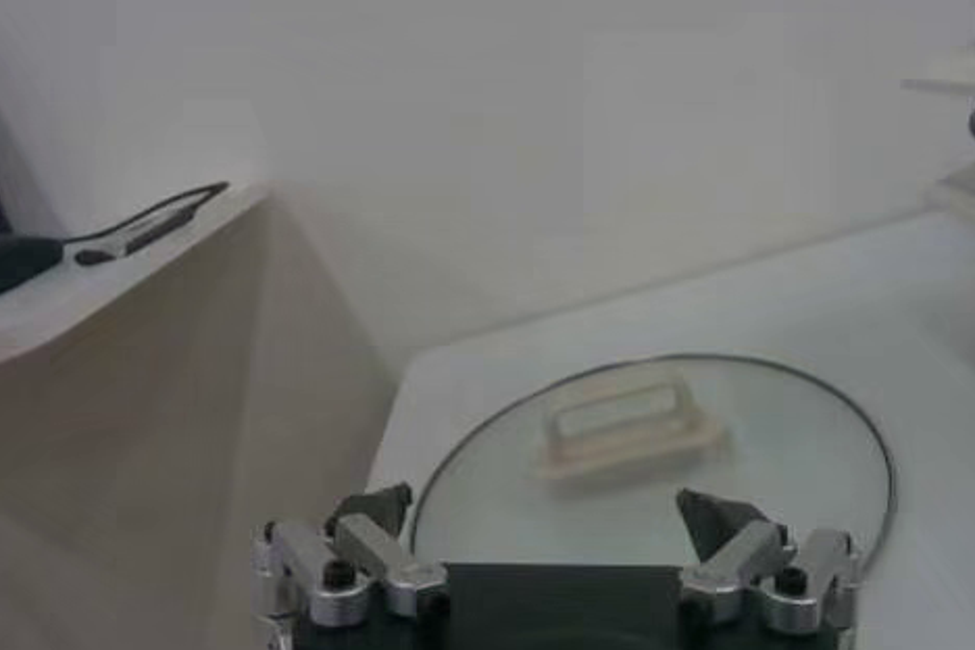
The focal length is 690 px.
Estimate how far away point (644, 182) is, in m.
0.628
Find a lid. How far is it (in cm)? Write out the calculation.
Pixel: (551, 490)
Opposite edges: (446, 459), (890, 459)
Size in the image = 890 - 446 = 444 px
True size: about 28.2 cm
Depth = focal length * true size / size in the image = 690 * 28.2 / 444 = 43.8 cm
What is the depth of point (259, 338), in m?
0.693
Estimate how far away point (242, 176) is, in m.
0.632
